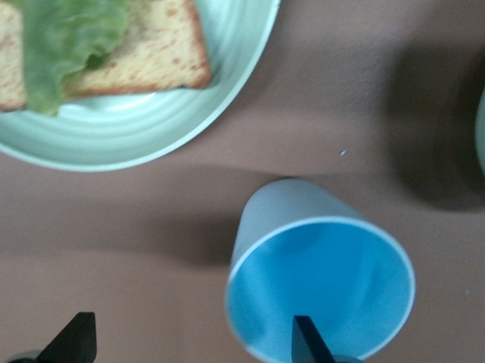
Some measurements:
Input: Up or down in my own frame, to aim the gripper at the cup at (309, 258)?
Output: up
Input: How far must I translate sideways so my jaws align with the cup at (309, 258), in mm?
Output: right: 70
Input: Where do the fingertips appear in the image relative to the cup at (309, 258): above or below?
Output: below
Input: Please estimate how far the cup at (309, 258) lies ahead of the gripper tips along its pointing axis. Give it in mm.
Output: 49
